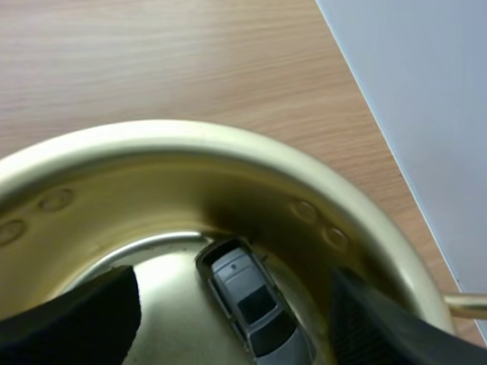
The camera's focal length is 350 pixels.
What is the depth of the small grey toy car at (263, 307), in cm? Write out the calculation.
Physical span ≈ 2.3 cm
Endpoints: (232, 327), (282, 297)
Span in pixels = √((282 - 232)² + (327 - 297)²) = 58 px
Depth = focal length · physical span / span in pixels = 350 · 2.3 / 58 = 13.9 cm
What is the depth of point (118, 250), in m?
0.154
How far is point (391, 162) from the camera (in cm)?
20.1
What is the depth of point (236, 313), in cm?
13.6
